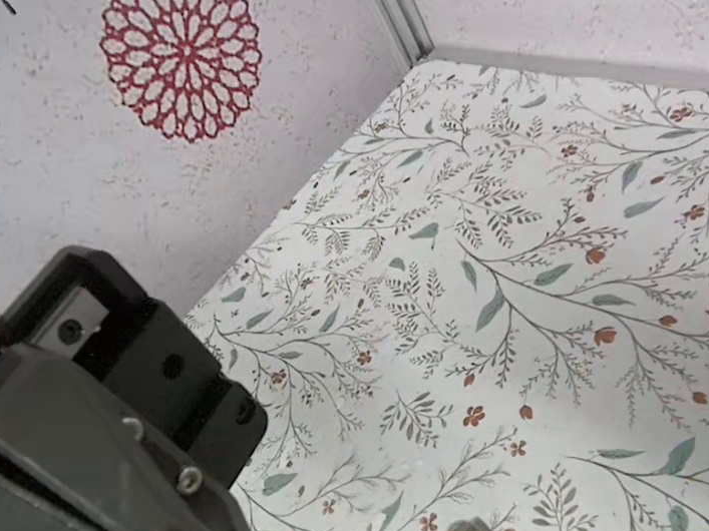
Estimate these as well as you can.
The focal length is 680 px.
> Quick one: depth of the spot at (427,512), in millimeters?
432
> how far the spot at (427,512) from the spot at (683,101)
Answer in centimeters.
38.4
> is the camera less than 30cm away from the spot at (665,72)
no
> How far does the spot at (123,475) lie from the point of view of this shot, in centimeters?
12.9
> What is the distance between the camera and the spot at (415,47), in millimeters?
893
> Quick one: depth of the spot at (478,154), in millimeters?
664
